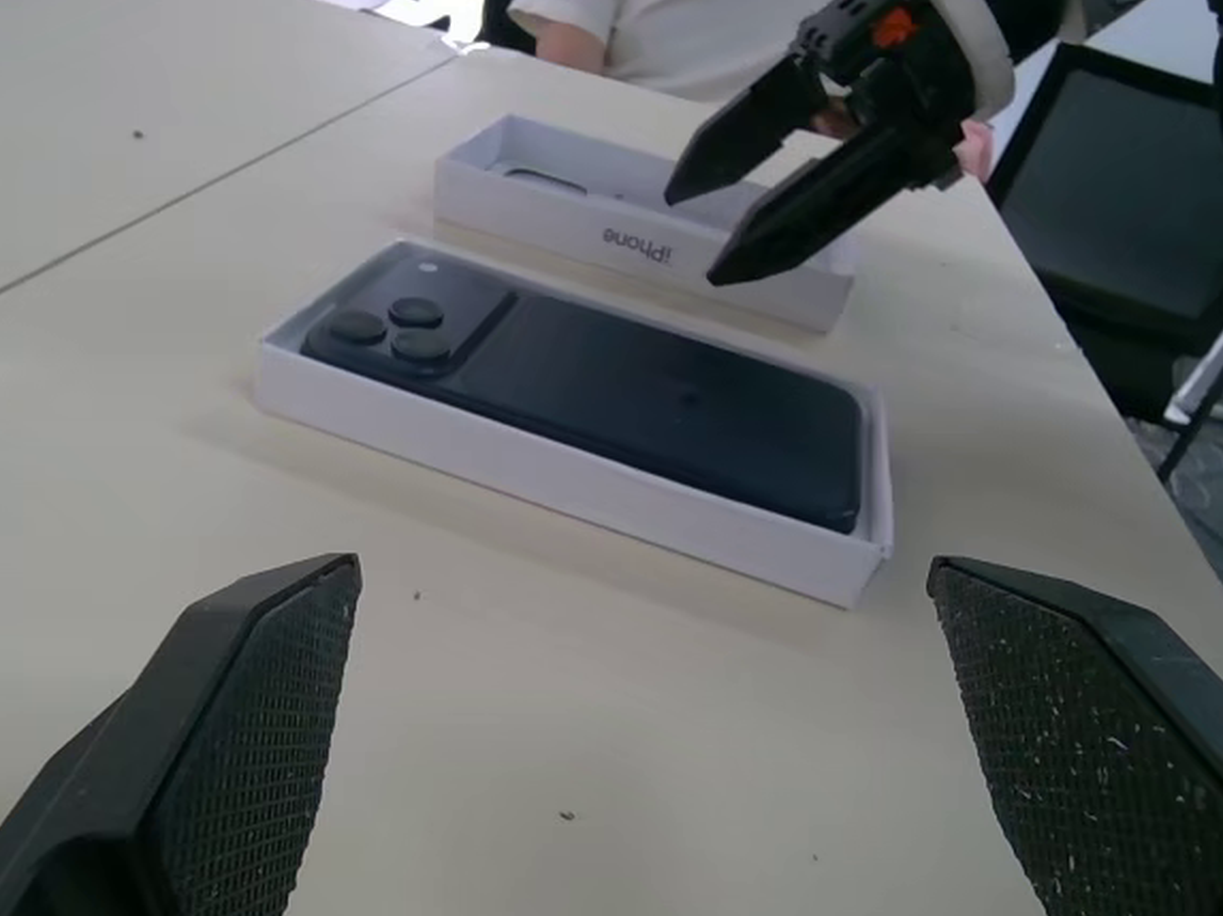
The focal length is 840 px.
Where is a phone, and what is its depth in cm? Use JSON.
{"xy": [666, 404], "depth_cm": 23.6}
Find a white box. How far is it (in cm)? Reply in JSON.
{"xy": [573, 171], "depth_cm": 42.0}
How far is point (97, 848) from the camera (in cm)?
5.5
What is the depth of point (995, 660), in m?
0.09
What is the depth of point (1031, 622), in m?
0.08
